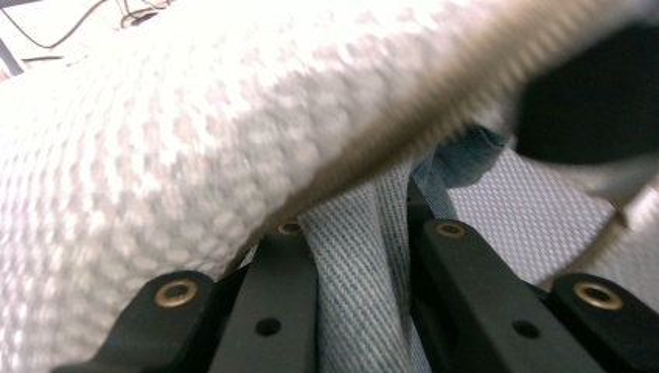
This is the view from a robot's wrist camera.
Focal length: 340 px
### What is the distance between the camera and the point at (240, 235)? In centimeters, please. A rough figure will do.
7 cm

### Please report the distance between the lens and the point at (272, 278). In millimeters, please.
63 mm

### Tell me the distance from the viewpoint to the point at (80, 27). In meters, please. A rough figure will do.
1.61 m

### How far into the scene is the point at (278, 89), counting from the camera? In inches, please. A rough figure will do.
4 in

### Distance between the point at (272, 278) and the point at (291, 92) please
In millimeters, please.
60 mm

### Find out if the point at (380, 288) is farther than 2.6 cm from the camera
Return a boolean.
True

